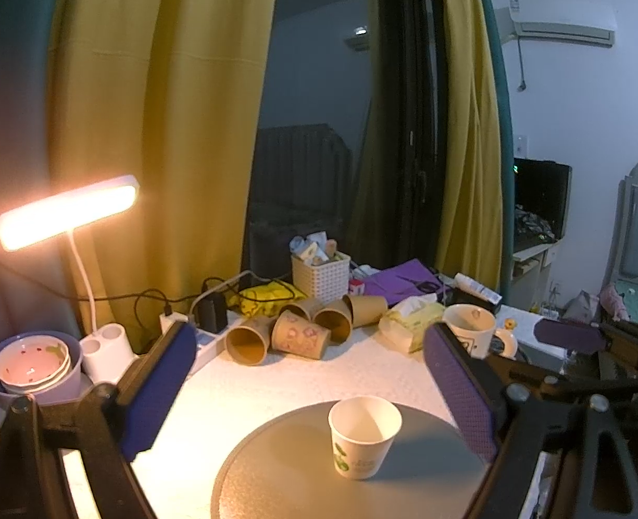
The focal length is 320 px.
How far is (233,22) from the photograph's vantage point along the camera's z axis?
0.388 m

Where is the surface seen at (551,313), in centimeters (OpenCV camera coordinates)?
(163.2, 40.1, 178.6)

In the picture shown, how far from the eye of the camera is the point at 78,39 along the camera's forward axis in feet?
0.749

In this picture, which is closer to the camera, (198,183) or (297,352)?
(198,183)

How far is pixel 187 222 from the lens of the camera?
0.483 meters

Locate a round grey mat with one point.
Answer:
(288, 503)

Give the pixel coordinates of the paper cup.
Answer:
(362, 435)

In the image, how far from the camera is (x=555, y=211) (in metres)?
1.481

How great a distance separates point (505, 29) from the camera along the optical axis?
148.1 centimetres

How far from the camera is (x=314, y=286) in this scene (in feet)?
2.136

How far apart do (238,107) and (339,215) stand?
78.1 centimetres

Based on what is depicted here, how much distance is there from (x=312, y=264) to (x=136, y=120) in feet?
1.417

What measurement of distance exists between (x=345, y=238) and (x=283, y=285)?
650 millimetres

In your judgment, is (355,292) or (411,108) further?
(411,108)

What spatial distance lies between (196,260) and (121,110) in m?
0.280

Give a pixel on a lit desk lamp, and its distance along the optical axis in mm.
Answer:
[67, 211], 224 mm

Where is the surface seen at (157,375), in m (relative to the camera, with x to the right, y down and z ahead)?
(-0.051, 0.038, 0.087)

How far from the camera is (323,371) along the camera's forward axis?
19.76 inches

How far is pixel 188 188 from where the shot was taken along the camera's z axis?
46.1cm

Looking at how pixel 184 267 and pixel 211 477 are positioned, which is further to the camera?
pixel 184 267
